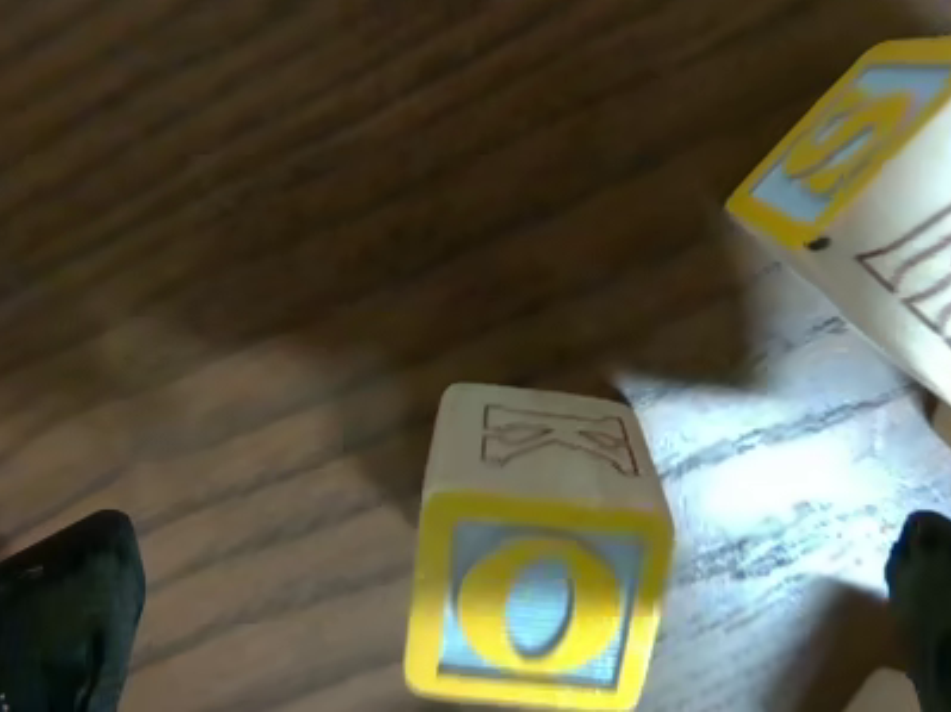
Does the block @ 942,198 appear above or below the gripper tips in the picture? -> Above.
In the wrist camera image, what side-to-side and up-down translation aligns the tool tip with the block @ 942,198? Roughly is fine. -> Right 5 cm, up 5 cm.
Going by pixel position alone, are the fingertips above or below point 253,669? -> Above.
